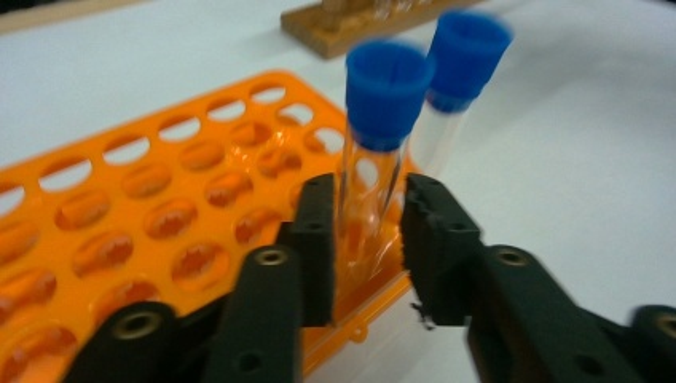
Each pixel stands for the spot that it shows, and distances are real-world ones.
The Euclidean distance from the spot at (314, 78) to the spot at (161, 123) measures 0.141 meters.
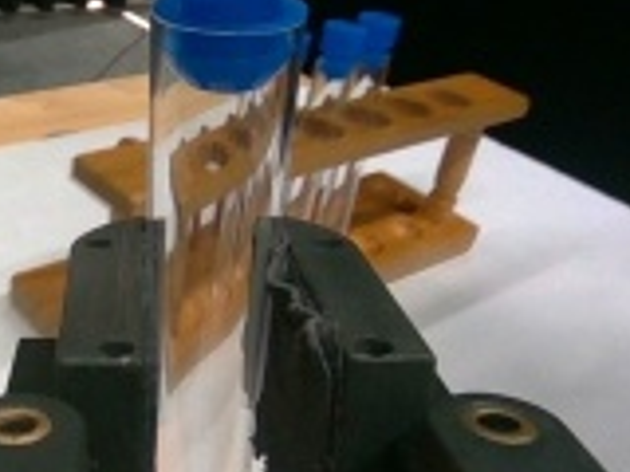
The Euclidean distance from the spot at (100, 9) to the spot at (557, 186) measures 2.311 meters.
